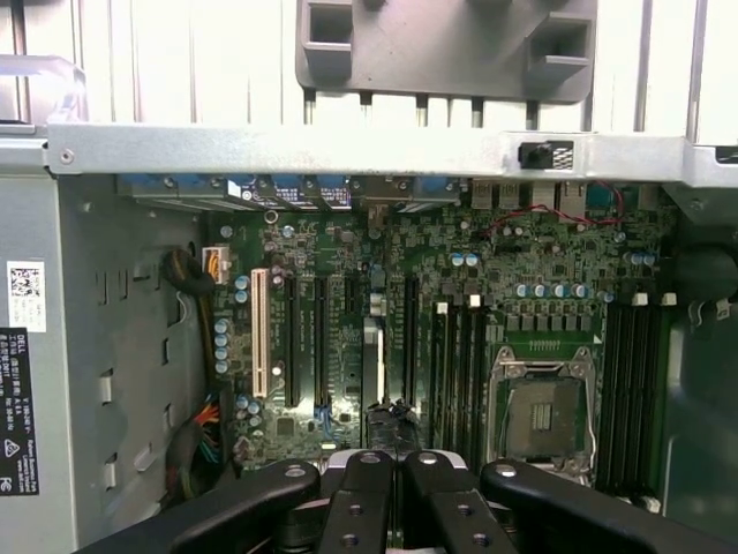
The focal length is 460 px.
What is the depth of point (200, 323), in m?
0.306
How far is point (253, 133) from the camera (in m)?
0.155
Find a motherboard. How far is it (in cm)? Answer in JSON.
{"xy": [459, 312], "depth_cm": 31.0}
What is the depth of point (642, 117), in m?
0.327
